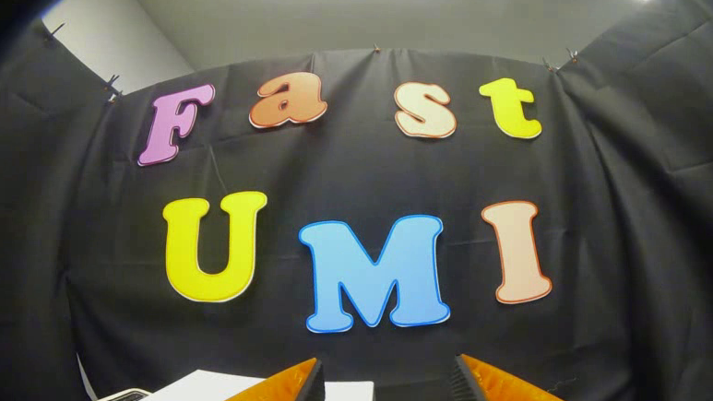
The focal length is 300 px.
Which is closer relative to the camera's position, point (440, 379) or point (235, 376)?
point (235, 376)

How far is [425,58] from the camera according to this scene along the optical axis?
0.889 meters

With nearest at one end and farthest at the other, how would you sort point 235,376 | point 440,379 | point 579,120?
1. point 235,376
2. point 440,379
3. point 579,120

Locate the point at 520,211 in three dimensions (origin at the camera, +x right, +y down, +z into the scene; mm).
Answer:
(438, 22, 706)

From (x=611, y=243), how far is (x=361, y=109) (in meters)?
0.857

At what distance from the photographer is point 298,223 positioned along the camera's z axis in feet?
2.320

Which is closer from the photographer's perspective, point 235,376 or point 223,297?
point 235,376

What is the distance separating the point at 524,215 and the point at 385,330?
50.0cm

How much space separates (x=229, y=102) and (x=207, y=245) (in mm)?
498

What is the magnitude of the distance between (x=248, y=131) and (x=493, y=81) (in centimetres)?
79.4

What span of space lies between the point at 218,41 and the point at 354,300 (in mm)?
2180

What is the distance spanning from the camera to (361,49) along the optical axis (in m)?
0.901

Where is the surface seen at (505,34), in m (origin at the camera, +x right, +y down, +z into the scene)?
(0.942, -1.324, 1.502)

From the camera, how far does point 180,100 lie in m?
0.827

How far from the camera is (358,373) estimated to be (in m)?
0.591

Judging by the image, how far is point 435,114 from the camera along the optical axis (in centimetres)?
80.4

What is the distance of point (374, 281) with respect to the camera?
2.178 feet

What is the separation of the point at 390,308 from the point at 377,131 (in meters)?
0.519

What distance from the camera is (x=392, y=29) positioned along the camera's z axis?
5.388 feet

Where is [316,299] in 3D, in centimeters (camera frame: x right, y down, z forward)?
(-9.6, 25.9, 65.2)

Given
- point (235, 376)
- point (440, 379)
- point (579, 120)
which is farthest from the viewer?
point (579, 120)

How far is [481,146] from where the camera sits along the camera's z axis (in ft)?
2.537

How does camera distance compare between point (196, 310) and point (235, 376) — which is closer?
point (235, 376)
